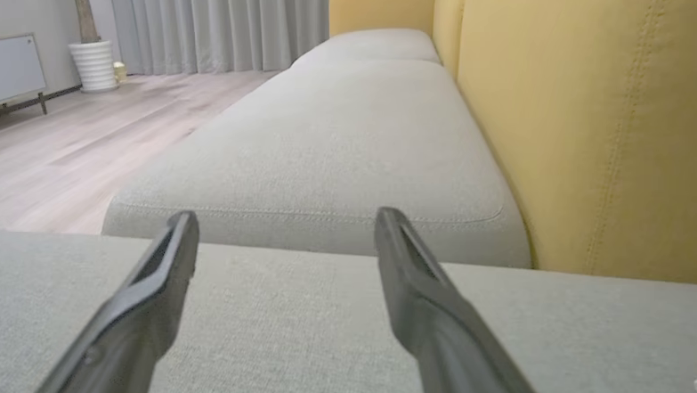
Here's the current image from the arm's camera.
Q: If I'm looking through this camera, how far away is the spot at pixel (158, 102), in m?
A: roughly 2.712 m
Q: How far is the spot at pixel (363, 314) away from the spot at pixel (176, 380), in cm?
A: roughly 12.2 cm
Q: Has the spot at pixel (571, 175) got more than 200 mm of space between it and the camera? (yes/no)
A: yes
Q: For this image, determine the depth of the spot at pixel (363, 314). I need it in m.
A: roughly 0.290 m
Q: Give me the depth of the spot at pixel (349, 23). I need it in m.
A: roughly 2.695 m
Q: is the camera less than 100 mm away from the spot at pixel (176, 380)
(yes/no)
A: no
